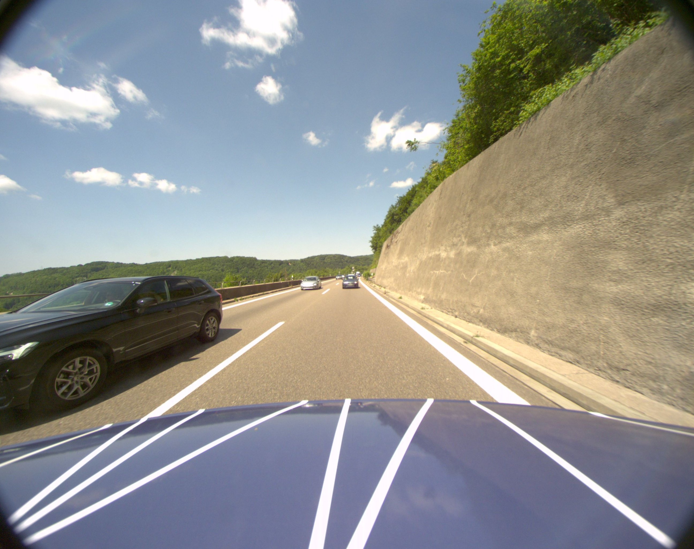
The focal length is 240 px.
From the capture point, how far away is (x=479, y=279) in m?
6.49

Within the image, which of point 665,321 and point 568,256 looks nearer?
point 665,321

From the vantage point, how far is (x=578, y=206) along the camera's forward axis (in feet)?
12.9

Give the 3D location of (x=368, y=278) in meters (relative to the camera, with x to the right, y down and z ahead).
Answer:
(3.92, 0.16, 47.72)

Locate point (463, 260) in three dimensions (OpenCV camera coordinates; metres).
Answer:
(3.62, -0.52, 7.64)

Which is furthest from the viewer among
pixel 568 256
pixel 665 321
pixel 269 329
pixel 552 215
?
pixel 269 329

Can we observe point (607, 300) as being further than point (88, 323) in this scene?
No

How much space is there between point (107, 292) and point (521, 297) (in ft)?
24.9

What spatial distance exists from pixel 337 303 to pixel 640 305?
11.5 metres

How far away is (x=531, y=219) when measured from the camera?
4.95 meters

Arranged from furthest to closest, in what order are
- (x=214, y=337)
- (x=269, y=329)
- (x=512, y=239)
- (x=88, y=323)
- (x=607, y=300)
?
(x=269, y=329)
(x=214, y=337)
(x=512, y=239)
(x=88, y=323)
(x=607, y=300)

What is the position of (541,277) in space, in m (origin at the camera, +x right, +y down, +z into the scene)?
(3.47, 0.01, 4.37)

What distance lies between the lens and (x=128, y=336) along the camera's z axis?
381cm

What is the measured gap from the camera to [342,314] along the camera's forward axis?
9890 mm

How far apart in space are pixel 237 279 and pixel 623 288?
34.3m

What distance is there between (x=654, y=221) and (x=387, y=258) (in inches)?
952

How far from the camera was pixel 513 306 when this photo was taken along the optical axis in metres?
4.91

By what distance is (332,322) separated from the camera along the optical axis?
8.36 metres

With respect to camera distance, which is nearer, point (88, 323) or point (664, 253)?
point (664, 253)

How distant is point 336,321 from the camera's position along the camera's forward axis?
28.2 feet

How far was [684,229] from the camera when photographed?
8.55ft

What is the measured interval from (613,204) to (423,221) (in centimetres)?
1079

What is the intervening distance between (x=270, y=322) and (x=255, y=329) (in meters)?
0.97
